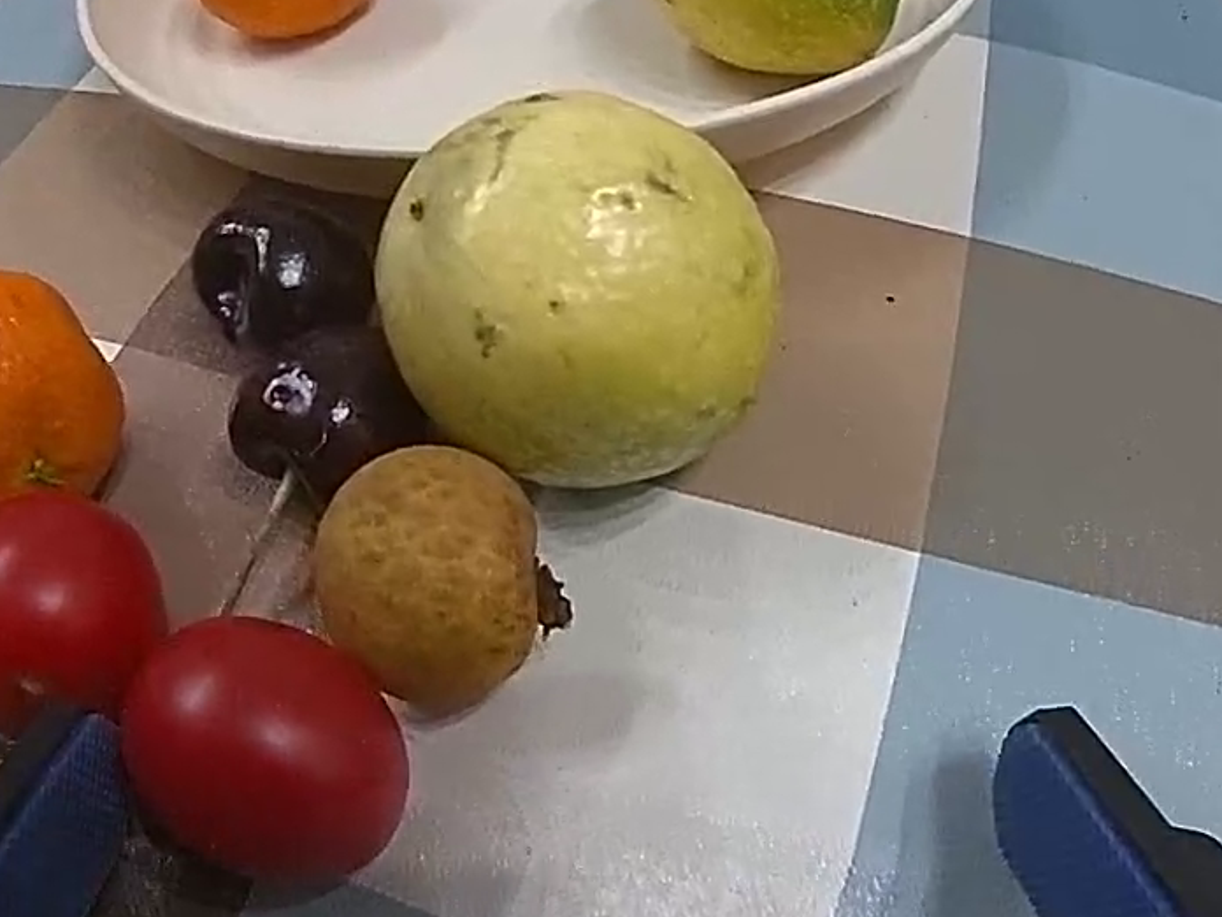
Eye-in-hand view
Input: A tight bounding box around the large pale green fruit @ x=573, y=269 must grow to also include the small red tomato @ x=260, y=745. Which side edge has to be pushed outward, the left or right one?
Output: left
Input: Tapping the small red tomato @ x=260, y=745 on its left edge sends it which way, toward the centre or away from the centre of the image?
Output: toward the centre
